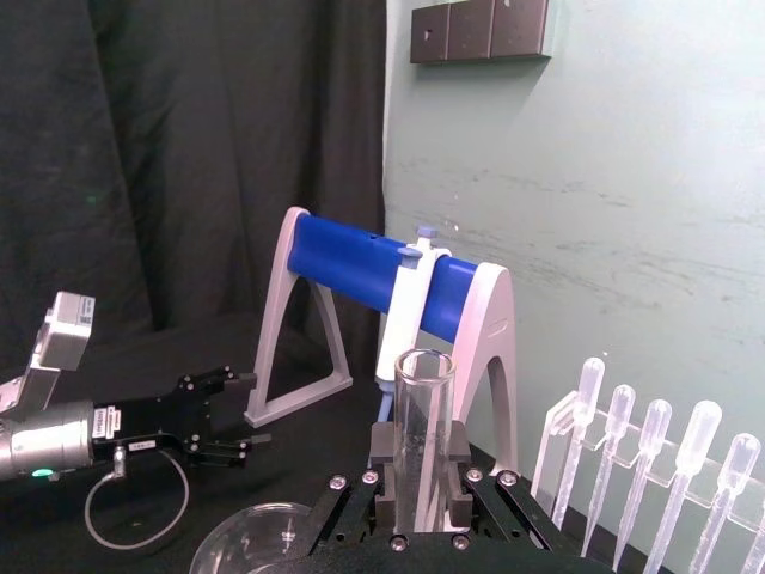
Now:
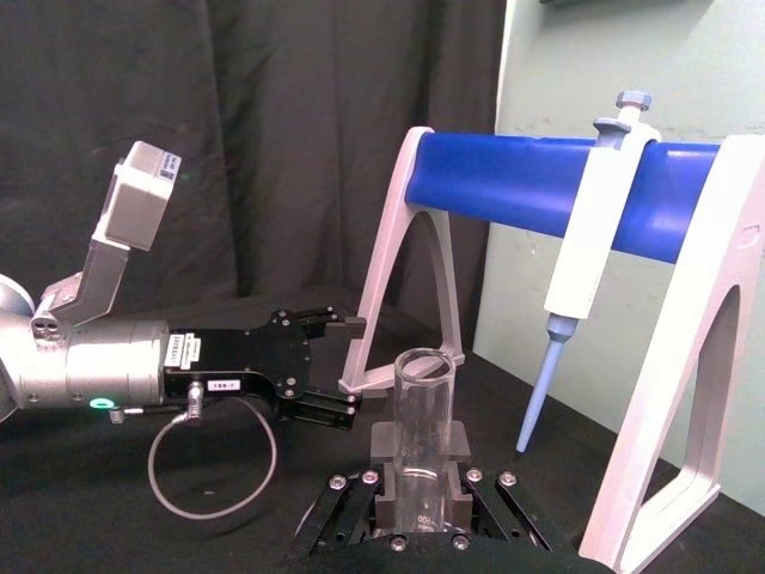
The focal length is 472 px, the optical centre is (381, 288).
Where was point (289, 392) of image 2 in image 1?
[194, 447]
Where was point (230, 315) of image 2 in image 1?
[147, 351]
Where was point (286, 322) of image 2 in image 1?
[190, 386]
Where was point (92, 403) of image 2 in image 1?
[34, 473]
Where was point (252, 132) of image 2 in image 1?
[156, 183]
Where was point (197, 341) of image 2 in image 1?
[118, 412]
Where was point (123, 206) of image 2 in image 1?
[55, 346]
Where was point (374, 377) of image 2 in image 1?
[274, 407]
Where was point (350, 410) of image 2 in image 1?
[242, 455]
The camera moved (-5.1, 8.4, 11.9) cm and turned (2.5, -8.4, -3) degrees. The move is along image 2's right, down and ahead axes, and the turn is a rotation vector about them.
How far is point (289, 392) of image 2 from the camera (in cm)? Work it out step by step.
Match in image 1: (194, 447)
Lens distortion: small
Corrected for the turn = (194, 447) rotated by (-2.5, 8.4, 3) degrees = (260, 454)
Parallax in y = 454 - 392 = 62 px
Pixels from centre = 454 - 288 = 166 px
Depth = (focal length * move down - pixels from centre * move ahead) / parallax = (472 * 8.4 - 166 * 11.9) / 62 = (3964.8 - 1975.4) / 62 = 1989.4 / 62 = 32.1 cm
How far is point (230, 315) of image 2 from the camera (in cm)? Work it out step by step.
Match in image 1: (147, 351)
Lens distortion: small
Corrected for the turn = (147, 351) rotated by (-2.5, 8.4, 3) degrees = (224, 358)
Parallax in y = 358 - 315 = 43 px
Pixels from centre = 358 - 288 = 70 px
Depth = (focal length * move down - pixels from centre * move ahead) / parallax = (472 * 8.4 - 70 * 11.9) / 43 = (3964.8 - 833) / 43 = 3131.8 / 43 = 72.8 cm
